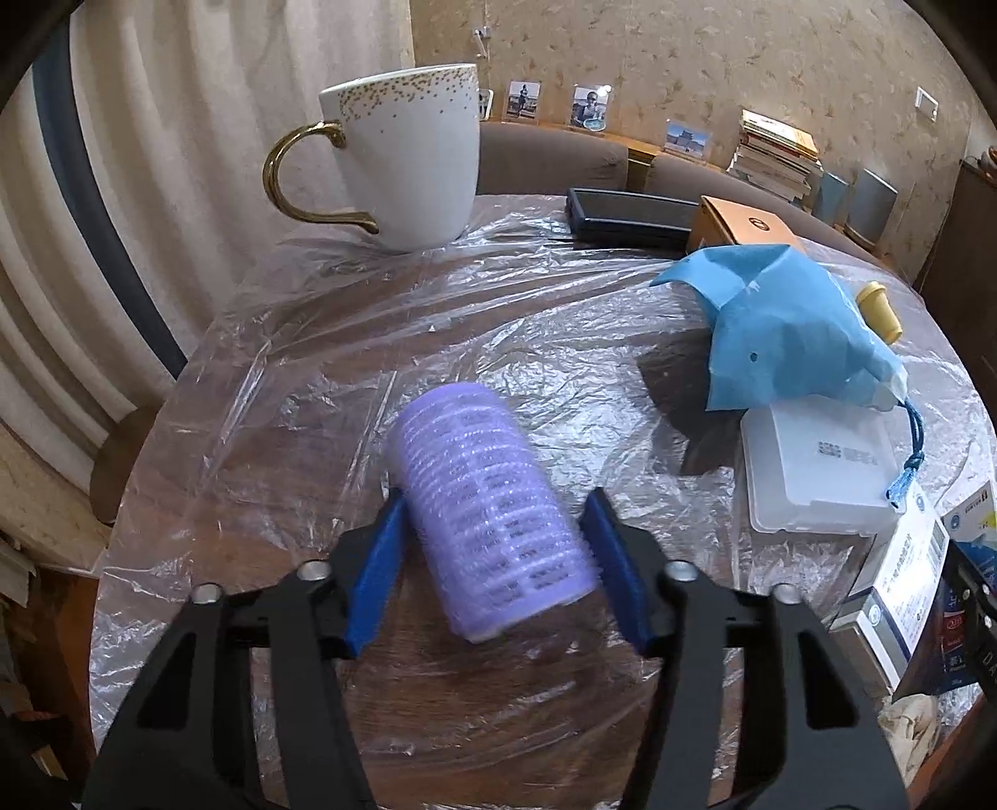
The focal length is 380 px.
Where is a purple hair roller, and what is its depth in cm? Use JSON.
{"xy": [493, 505], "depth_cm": 9.7}
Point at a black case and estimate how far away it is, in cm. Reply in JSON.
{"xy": [630, 212], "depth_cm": 21.9}
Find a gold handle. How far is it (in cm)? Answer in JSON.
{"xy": [272, 179], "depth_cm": 13.6}
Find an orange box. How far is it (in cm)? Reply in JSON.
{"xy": [742, 228], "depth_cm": 15.4}
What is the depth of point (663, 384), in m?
0.153
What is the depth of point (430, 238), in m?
0.212
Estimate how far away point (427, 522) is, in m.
0.103
